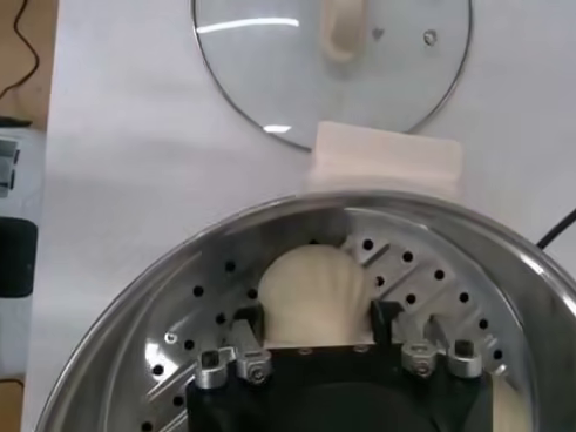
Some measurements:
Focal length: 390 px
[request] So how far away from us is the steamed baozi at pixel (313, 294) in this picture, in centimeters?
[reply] 22.8
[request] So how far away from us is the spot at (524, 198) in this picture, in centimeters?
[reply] 39.6
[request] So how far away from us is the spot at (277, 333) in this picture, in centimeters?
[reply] 22.1
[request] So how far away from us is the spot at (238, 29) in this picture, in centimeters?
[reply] 37.6
